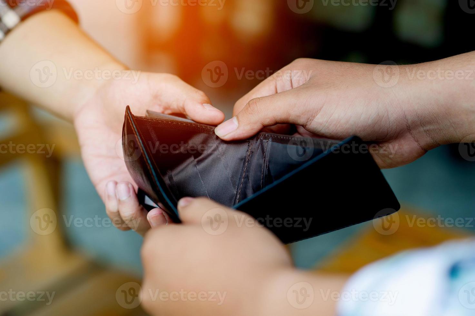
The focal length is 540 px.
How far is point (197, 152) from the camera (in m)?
0.307
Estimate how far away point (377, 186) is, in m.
0.280
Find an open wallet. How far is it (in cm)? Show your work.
Pixel: (257, 174)
Edges: (124, 151), (397, 203)
Span in the image = √((397 − 124)² + (203 − 151)²) = 278 px
Real span ≈ 15.0 cm
Depth = focal length × real span / span in the image = 540 × 15.0 / 278 = 29.1 cm
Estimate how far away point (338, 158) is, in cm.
26.8
